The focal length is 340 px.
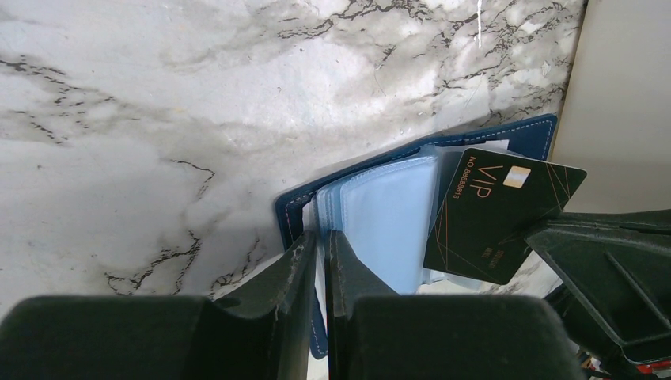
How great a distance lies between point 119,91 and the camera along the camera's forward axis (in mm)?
93

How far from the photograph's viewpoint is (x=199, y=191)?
0.385 feet

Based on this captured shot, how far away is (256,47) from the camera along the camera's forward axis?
0.109 m

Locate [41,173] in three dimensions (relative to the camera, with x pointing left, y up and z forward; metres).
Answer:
(0.080, 0.005, 0.091)

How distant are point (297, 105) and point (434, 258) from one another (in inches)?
4.69

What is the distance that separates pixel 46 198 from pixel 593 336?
54.3cm

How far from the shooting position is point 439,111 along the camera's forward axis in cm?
17.0

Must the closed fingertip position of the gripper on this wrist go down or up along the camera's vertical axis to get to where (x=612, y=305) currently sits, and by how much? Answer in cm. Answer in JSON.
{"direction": "down", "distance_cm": 3.9}

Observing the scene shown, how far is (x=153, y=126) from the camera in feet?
0.331

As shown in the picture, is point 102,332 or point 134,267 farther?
point 134,267

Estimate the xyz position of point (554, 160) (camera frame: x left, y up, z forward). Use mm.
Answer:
(-165, 26, 260)

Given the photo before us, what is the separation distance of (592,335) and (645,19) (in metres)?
0.389

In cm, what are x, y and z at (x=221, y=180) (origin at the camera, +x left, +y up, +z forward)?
(4.1, 0.5, 12.0)

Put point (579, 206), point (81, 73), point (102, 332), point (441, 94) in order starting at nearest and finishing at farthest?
point (102, 332)
point (81, 73)
point (441, 94)
point (579, 206)

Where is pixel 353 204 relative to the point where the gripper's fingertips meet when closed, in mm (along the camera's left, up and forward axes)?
(-13, 14, 1)

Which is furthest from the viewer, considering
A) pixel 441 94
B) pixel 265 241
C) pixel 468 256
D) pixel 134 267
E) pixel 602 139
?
pixel 602 139

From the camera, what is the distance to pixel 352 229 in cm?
15.5

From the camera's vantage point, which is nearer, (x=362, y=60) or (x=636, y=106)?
(x=362, y=60)

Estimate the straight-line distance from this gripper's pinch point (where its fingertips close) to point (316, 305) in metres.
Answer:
0.043

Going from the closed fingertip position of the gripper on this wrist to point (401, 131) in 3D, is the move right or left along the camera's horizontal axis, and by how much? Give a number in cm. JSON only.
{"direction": "right", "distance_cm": 3.6}

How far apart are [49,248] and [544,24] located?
0.246 m

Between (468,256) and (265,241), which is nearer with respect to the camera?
(265,241)

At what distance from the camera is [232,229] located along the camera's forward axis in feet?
0.429

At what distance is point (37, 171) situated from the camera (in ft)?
0.294

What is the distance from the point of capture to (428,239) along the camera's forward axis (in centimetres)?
18.8

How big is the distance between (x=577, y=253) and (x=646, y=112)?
0.344 ft

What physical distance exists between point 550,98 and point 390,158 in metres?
0.142
